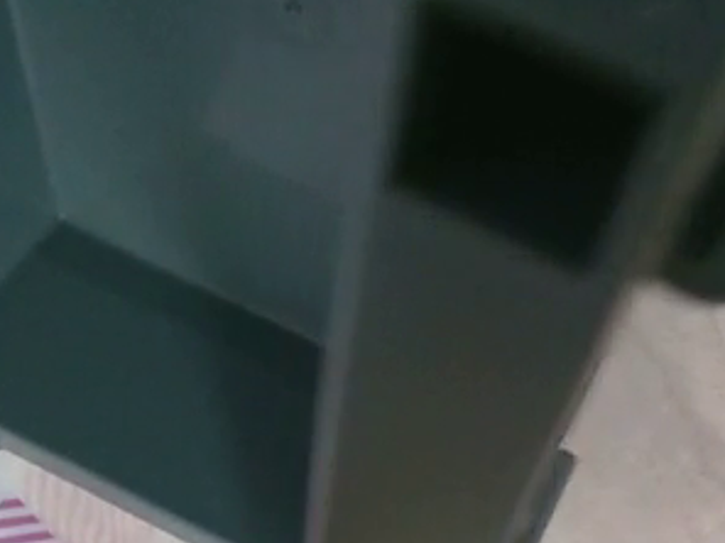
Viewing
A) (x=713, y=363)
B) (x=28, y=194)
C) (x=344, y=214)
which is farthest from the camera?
(x=28, y=194)

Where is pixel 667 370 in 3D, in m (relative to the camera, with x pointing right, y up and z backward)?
(0.064, -0.020, -0.194)

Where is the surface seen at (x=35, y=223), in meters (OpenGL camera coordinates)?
(-0.078, 0.011, -0.251)

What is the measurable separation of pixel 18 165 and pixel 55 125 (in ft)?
0.04

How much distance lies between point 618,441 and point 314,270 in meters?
0.08

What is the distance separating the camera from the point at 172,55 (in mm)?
204

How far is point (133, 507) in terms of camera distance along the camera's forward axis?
22.1cm

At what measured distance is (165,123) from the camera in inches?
8.62

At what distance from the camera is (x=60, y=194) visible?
251 millimetres

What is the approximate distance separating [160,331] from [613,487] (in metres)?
0.12

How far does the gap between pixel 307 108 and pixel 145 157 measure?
0.165ft

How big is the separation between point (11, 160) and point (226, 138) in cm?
5.7

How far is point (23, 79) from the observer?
22.8 cm

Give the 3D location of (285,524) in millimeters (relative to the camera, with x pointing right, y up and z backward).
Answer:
(-17, -57, -216)

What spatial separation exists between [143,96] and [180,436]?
7.5 centimetres

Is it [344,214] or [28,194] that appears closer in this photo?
[344,214]

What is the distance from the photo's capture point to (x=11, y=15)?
216 mm

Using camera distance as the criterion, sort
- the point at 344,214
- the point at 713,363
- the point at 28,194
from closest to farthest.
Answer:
the point at 713,363 → the point at 344,214 → the point at 28,194

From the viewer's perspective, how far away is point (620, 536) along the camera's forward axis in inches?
9.50

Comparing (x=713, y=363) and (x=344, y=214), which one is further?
(x=344, y=214)

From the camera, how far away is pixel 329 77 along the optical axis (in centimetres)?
18.8

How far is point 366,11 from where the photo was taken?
0.17 meters
